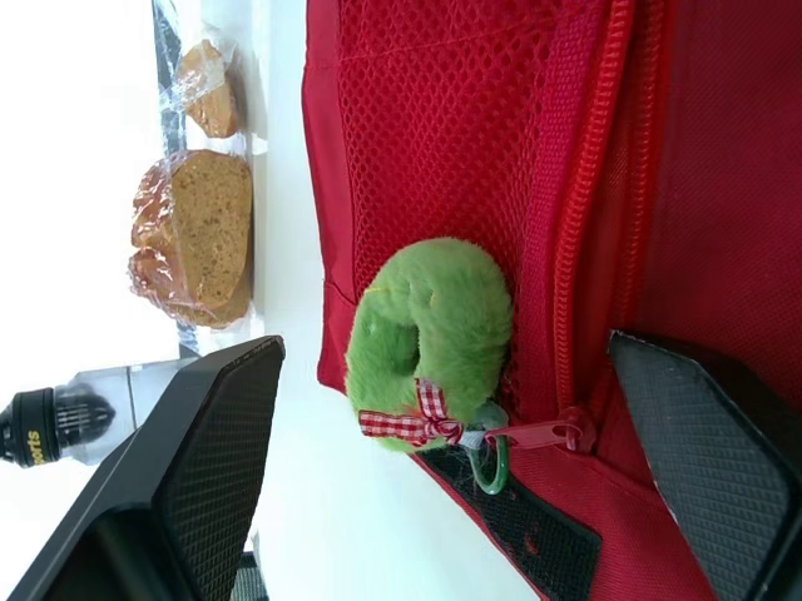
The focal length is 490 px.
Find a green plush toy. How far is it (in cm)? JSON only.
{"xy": [432, 324], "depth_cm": 10.6}
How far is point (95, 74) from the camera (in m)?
0.572
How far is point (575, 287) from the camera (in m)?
0.096
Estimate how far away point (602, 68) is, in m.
0.085
